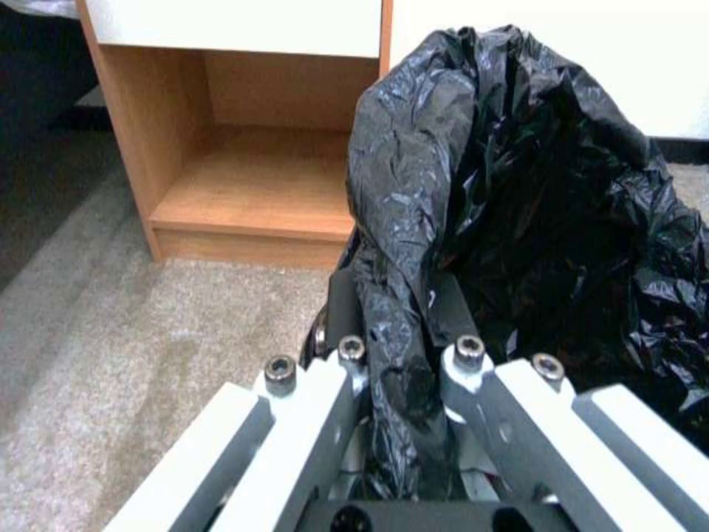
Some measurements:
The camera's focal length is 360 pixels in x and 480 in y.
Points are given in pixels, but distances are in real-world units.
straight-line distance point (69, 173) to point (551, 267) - 0.960m
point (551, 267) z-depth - 0.189m
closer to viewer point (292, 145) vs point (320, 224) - point (320, 224)
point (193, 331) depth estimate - 0.550m
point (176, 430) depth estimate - 0.456m
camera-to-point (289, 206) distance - 0.628m
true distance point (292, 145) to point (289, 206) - 0.174m
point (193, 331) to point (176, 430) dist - 0.126m
